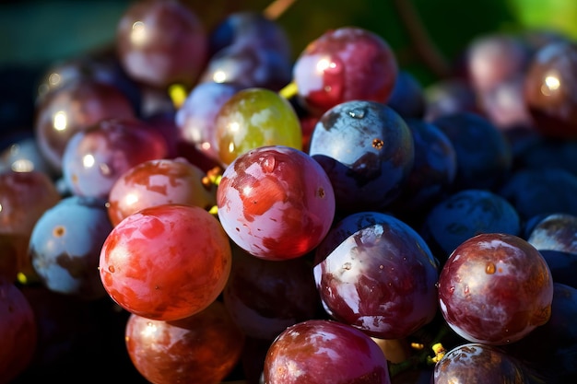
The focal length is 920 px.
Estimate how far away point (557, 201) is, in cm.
20.3
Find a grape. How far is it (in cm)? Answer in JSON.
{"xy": [166, 261], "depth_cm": 15.4}
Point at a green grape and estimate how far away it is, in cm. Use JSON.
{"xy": [255, 123], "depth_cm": 17.6}
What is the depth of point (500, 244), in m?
0.154
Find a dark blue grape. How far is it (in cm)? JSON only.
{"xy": [363, 154], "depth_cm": 16.9}
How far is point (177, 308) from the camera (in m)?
0.157
